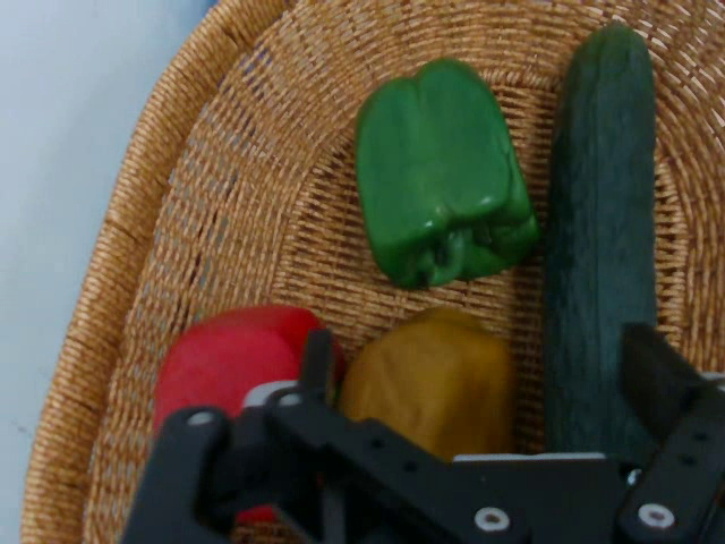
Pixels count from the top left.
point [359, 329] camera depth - 0.296 m
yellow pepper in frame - yes
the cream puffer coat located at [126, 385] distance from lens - not visible
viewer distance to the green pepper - 0.248 m
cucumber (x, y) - [602, 227]
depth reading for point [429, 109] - 0.258 m
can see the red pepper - yes
